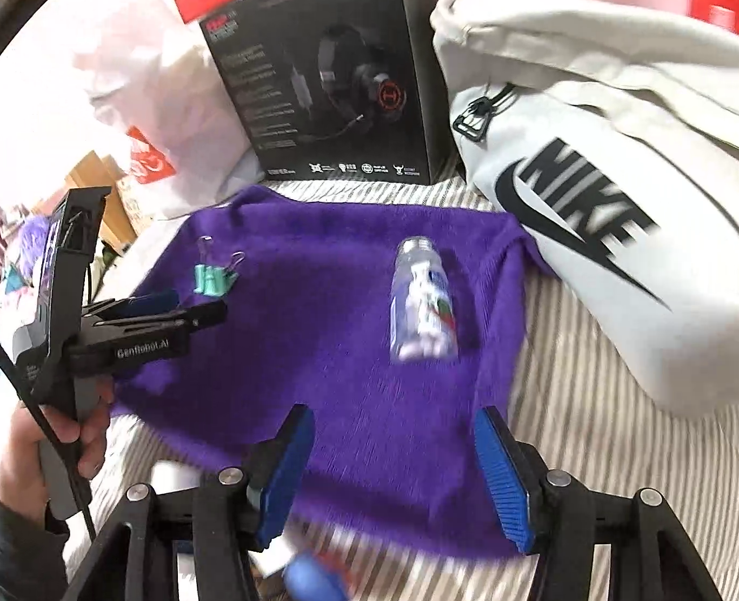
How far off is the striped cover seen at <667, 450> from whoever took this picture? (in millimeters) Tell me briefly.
Maybe 124 mm.
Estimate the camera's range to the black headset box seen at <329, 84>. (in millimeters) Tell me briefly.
252 mm or so.
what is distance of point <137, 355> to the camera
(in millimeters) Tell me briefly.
Depth: 158 mm.
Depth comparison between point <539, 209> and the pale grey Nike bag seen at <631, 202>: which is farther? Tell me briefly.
Probably point <539, 209>.
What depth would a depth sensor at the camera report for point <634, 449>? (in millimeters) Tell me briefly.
Roughly 133 mm from the viewpoint.
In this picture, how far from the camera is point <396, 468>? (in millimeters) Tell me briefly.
Roughly 163 mm.
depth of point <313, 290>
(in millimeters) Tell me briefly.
Looks like 253 mm.
